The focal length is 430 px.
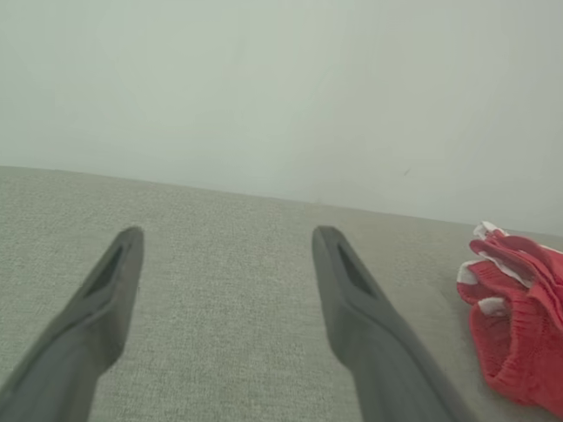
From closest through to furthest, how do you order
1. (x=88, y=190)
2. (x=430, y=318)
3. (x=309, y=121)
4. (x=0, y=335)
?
(x=0, y=335) < (x=430, y=318) < (x=88, y=190) < (x=309, y=121)

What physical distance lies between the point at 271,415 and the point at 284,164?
0.452m

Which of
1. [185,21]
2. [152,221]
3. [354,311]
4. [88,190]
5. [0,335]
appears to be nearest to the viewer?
[354,311]

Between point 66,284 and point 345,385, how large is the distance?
0.190 meters

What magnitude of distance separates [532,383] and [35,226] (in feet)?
1.176

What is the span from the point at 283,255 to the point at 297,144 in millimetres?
306

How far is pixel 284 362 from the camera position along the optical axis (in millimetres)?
246

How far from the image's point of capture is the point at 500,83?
0.618 meters

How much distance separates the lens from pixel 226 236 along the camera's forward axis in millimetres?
360

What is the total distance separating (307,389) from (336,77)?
457 millimetres

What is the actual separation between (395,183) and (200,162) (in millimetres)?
294

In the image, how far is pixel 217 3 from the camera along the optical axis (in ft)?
1.757

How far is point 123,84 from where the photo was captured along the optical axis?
0.559 meters

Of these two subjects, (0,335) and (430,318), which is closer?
(0,335)

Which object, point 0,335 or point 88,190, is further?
point 88,190

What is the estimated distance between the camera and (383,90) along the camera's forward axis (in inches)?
23.78

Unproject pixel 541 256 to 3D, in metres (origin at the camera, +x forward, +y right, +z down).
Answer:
(0.277, 0.159, 0.028)

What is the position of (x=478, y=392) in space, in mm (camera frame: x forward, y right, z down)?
(258, 116, 108)

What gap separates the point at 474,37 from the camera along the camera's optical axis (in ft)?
1.933

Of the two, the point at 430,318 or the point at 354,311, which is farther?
the point at 430,318

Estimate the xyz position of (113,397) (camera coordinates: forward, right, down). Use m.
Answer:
(0.203, -0.086, 0.097)

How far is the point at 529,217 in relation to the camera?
70.9 cm

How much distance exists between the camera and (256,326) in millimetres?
266
